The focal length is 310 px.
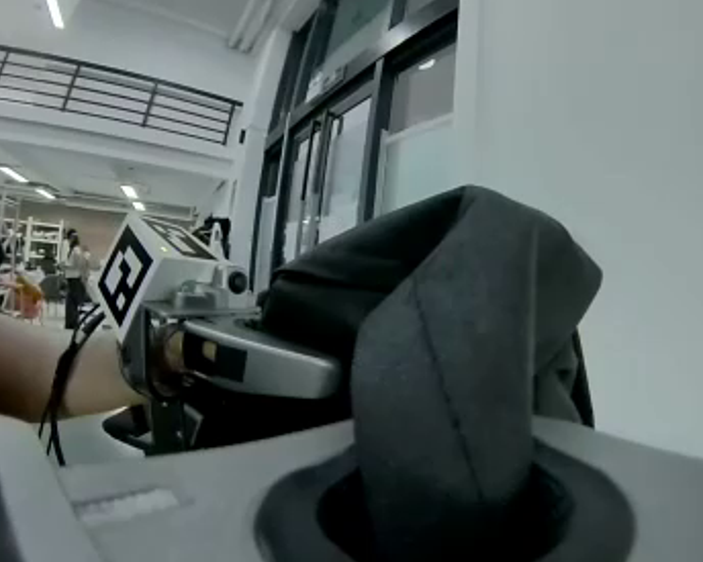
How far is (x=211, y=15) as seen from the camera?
11.925ft

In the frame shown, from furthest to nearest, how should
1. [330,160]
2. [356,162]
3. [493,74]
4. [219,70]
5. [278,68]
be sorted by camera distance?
[219,70]
[278,68]
[330,160]
[356,162]
[493,74]

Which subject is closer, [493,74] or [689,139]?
[689,139]

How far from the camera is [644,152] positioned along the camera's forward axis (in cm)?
42.3

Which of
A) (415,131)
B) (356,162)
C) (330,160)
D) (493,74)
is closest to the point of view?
(493,74)

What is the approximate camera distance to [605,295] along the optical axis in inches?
20.24

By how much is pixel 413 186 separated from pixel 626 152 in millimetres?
1118

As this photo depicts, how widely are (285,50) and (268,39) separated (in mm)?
399

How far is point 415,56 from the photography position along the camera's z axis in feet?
5.06

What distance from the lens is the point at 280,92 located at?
360.0 centimetres

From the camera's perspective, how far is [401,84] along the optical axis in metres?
1.69

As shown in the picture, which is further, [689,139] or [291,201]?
[291,201]

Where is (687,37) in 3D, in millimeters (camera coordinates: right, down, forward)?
(691, -541, 287)

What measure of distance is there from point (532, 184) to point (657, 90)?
15.02 inches

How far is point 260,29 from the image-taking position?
3739 mm

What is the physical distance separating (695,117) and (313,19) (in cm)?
436.2

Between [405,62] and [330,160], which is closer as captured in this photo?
[405,62]

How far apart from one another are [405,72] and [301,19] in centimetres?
283.9

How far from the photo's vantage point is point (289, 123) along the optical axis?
9.522ft

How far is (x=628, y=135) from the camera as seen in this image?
1.476ft

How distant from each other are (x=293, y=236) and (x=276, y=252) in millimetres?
322

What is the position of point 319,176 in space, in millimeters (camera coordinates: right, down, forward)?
(-259, -779, 2316)

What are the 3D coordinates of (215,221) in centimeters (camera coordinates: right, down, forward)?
(-153.8, -63.3, 348.2)
